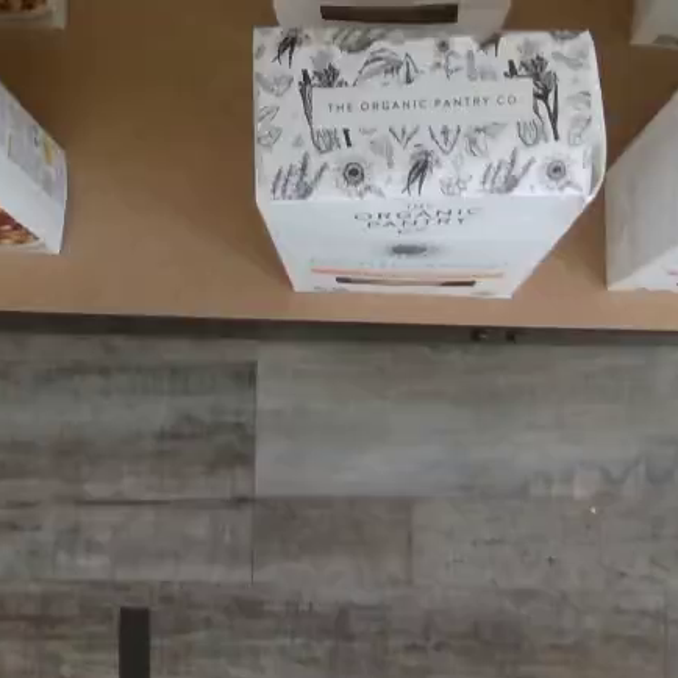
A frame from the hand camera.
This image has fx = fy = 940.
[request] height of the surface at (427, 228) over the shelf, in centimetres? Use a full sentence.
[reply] Relative to the shelf, the height of the surface at (427, 228) is 14.7 centimeters.
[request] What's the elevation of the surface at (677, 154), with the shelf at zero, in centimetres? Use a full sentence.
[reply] The surface at (677, 154) is 12.4 centimeters above the shelf.
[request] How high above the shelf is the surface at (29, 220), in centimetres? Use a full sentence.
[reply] Measured up from the shelf, the surface at (29, 220) is at 5.4 centimeters.
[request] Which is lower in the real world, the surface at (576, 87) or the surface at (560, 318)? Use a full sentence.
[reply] The one that's lower is the surface at (560, 318).
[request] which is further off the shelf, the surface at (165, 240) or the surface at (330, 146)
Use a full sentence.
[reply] Of the surface at (165, 240) and the surface at (330, 146), the surface at (330, 146) is higher.
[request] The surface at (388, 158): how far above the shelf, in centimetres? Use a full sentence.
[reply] Relative to the shelf, the height of the surface at (388, 158) is 18.5 centimeters.
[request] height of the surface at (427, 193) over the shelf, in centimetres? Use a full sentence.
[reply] Measured up from the shelf, the surface at (427, 193) is at 18.2 centimeters.
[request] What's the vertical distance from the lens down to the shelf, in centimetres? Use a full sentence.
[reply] The camera is 51.2 centimeters above the shelf.
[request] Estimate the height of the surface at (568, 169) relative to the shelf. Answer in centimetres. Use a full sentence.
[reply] Measured up from the shelf, the surface at (568, 169) is at 18.5 centimeters.
